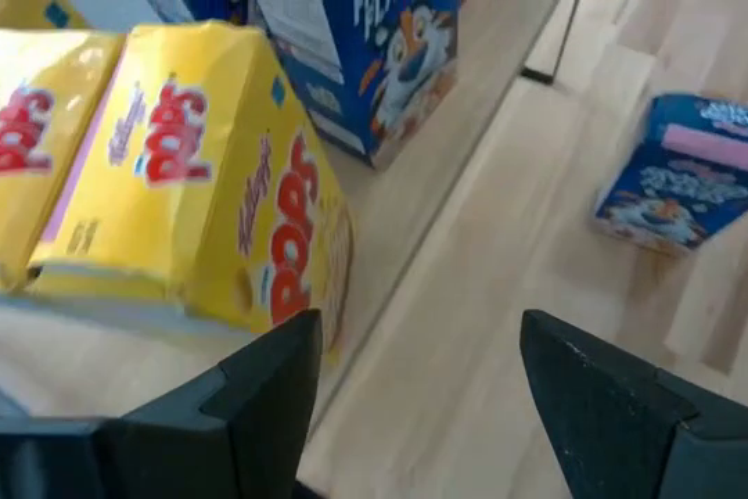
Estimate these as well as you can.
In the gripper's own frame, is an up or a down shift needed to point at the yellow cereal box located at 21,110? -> For pointing at the yellow cereal box located at 21,110, the required vertical shift in gripper coordinates is up.
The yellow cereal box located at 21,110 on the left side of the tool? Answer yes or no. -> yes
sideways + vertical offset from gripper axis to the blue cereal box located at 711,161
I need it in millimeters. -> 162 mm right and 20 mm up, then it's aligned.
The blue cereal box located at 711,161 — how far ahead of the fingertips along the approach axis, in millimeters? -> Approx. 143 mm.
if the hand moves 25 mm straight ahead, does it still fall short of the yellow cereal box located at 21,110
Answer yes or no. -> no
